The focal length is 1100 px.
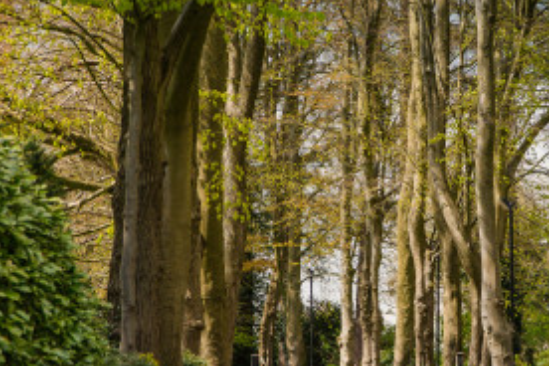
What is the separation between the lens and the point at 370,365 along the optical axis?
38.4 m

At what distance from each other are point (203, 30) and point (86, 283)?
5188 mm

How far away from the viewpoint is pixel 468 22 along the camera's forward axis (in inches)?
1163

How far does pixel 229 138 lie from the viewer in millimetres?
21432

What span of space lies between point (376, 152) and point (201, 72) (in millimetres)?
11724

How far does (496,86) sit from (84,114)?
8.25m

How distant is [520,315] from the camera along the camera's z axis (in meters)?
48.1

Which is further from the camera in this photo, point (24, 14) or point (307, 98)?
point (307, 98)

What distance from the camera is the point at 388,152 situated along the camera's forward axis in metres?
30.5

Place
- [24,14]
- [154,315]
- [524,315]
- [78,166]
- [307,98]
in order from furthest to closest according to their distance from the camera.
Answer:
1. [524,315]
2. [307,98]
3. [78,166]
4. [24,14]
5. [154,315]

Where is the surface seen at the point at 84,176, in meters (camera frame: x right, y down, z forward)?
(-4.77, -0.17, 28.72)

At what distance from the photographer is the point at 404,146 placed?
31.9m

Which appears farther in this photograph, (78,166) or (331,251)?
(331,251)

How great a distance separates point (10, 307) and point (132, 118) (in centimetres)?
560

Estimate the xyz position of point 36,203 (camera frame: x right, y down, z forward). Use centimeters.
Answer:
(-210, 19, 1013)

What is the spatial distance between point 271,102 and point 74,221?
7404 mm

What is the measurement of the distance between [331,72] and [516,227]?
9.90 m

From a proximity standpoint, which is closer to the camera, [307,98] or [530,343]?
[307,98]

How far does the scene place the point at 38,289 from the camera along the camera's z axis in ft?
30.5

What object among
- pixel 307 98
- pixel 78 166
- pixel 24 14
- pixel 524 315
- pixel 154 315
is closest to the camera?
pixel 154 315

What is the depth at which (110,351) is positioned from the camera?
1183 centimetres

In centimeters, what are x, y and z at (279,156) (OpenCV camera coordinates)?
(16, -79, 3294)

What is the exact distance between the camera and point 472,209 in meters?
30.2
